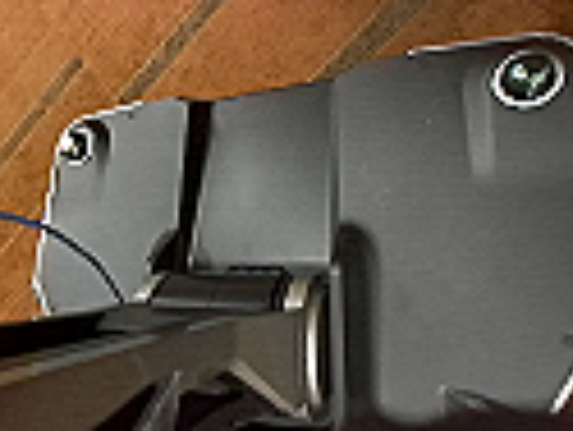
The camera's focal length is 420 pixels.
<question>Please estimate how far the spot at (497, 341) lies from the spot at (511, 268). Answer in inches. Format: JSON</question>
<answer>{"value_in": 2.6}</answer>
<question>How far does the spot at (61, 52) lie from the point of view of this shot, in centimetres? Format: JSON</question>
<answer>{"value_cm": 86.9}</answer>
